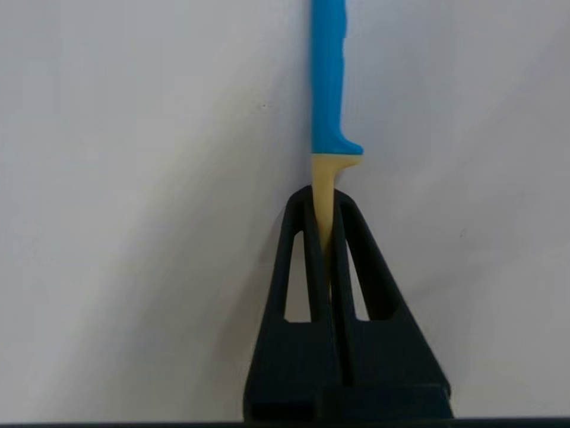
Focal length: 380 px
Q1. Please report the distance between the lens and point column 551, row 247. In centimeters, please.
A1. Somewhere near 12.8 centimeters.

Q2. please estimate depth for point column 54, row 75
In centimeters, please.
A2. It's 11.3 centimeters away.

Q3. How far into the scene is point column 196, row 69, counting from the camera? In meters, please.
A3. Roughly 0.114 meters from the viewpoint.

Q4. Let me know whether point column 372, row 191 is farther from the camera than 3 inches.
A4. yes

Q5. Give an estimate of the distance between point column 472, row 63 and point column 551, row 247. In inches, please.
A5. The distance is about 2.7 inches.

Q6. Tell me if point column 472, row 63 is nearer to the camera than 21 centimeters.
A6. yes

